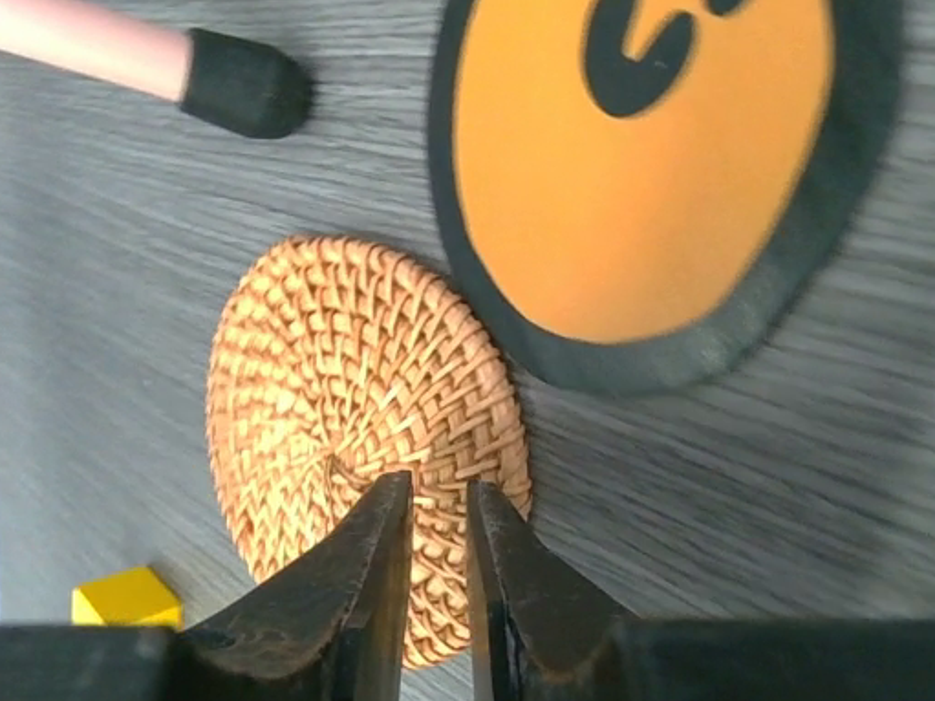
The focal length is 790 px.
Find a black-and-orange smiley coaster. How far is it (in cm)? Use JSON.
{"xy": [663, 99], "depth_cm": 12.0}
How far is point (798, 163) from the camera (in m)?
0.109
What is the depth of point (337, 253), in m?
0.169
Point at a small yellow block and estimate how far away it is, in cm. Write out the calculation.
Location: (123, 599)
Edge pixels: (74, 593), (176, 598)
Size in pixels = √((176 − 74)² + (598 − 593)²) = 102 px
Real size ≈ 3.2 cm
Distance from the camera = focal length × real size ÷ size in pixels = 790 × 3.2 ÷ 102 = 24.8 cm
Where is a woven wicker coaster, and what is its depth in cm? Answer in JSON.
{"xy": [361, 388], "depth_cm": 16.7}
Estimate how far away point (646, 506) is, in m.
0.136
